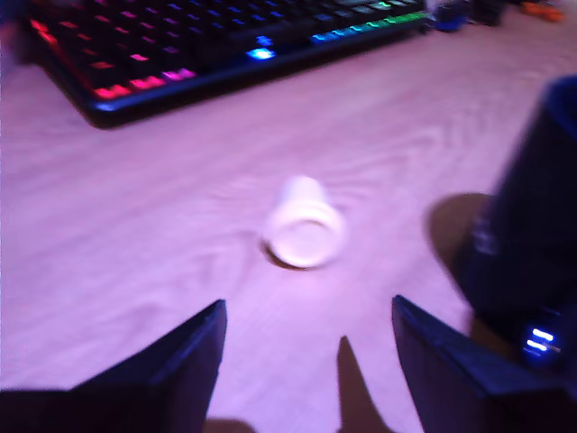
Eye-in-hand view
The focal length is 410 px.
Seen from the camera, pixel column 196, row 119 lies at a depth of 29.0 cm.
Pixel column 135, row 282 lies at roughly 18.9 cm from the camera.
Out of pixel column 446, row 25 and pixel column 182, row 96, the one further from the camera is pixel column 446, row 25.
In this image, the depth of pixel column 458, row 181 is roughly 26.8 cm.
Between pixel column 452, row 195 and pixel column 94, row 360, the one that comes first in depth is pixel column 94, row 360.
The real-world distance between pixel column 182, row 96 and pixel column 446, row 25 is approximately 32.1 cm.
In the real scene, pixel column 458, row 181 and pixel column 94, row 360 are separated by 23.0 cm, point to point.
